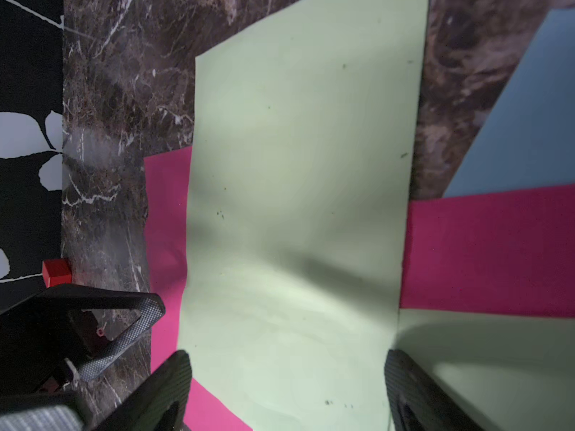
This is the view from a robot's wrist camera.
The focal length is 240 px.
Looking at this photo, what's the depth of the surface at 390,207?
3.8 inches

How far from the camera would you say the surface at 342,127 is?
4.2 inches

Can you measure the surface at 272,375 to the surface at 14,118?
23.2 inches

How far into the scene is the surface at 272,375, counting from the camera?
5.3 inches

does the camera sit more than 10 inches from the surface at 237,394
No

